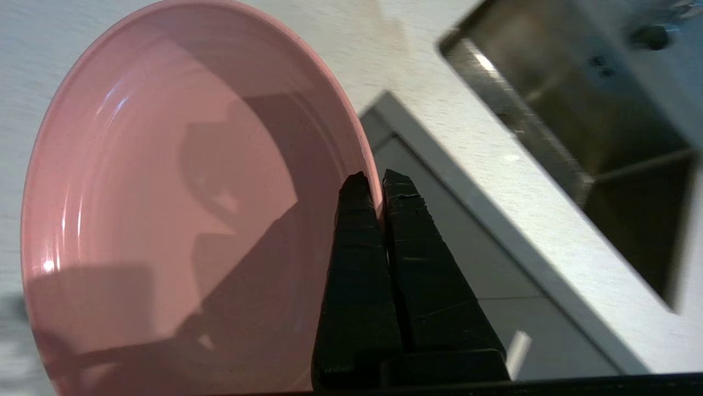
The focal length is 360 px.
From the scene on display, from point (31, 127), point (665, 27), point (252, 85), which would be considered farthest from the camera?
point (665, 27)

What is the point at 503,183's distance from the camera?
1.379ft

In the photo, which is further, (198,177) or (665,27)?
(665,27)

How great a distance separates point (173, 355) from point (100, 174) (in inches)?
3.50

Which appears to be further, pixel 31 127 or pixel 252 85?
pixel 31 127

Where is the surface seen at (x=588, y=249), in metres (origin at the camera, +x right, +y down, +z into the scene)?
(0.295, 0.059, 0.442)

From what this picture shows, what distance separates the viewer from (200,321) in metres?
0.157

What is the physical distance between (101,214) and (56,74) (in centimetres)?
17.1

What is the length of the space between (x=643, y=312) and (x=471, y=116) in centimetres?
33.1

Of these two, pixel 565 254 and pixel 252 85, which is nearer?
pixel 252 85

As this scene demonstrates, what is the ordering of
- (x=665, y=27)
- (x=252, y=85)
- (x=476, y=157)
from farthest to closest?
(x=665, y=27)
(x=476, y=157)
(x=252, y=85)

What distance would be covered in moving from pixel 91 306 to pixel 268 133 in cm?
11.3

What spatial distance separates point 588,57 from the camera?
73.7cm

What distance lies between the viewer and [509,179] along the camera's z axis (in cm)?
42.6

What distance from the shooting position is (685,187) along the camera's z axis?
67.2 cm

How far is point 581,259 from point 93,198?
1.592 feet

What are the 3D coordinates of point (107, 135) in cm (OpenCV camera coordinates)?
(-11.3, -3.1, 16.4)

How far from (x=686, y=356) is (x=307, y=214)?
0.577m

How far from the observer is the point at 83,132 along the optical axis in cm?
16.1

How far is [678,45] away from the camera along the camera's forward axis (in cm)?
66.0

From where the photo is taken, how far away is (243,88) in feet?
0.491

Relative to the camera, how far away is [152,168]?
0.166 m

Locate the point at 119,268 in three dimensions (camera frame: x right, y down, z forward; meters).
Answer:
(-0.108, 0.031, 0.166)
